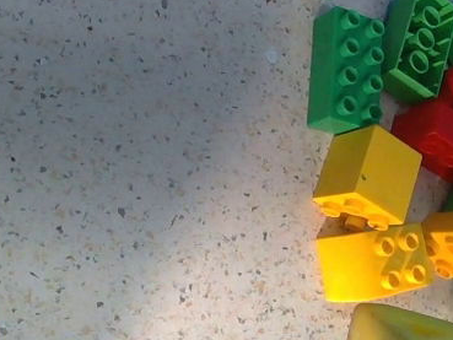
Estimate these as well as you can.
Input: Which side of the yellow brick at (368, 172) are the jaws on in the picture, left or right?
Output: left
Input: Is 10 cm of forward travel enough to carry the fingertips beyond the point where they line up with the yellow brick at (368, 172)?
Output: No.
